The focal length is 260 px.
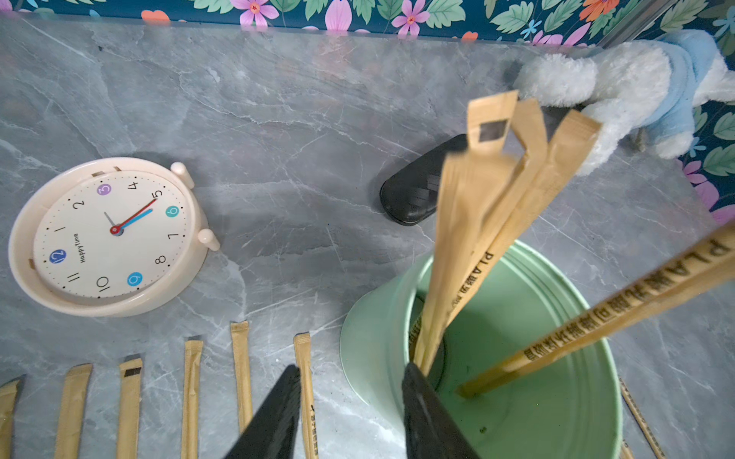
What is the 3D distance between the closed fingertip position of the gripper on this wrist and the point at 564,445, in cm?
9.9

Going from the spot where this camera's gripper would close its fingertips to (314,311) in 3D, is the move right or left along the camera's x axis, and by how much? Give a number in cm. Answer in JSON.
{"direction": "left", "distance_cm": 3.9}

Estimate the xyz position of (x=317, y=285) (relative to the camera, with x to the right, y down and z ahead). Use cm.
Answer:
(-3.7, 5.2, 25.5)

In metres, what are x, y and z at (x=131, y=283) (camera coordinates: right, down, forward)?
(-0.174, 0.039, 0.200)

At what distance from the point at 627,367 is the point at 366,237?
1.085 ft

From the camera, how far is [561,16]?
1.575 ft

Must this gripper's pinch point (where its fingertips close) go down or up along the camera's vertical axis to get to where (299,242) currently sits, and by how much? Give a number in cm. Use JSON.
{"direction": "up", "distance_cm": 3.8}

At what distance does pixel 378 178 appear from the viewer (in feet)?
1.028

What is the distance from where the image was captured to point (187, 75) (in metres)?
0.310

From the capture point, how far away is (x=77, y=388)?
0.193 meters

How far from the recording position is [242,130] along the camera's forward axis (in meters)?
0.299

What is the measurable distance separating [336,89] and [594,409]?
0.371 metres

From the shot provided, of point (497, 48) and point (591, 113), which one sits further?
point (497, 48)

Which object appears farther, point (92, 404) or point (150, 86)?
point (150, 86)

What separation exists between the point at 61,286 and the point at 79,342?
4.7 centimetres

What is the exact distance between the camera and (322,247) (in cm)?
27.0

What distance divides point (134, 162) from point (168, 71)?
0.491 ft

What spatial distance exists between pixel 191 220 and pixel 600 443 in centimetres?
28.1

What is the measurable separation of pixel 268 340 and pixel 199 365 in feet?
0.182

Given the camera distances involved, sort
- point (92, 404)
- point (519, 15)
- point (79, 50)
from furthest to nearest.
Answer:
point (519, 15), point (79, 50), point (92, 404)

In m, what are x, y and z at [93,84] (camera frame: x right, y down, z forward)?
(-0.288, -0.151, 0.282)

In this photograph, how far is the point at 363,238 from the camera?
0.282m

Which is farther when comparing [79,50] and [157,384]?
[79,50]

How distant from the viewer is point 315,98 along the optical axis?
337 mm

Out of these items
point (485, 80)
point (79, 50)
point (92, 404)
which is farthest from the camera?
point (485, 80)

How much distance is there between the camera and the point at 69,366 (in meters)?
0.197

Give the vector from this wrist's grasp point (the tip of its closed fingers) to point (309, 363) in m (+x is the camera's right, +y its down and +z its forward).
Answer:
(-0.041, 0.061, 0.134)
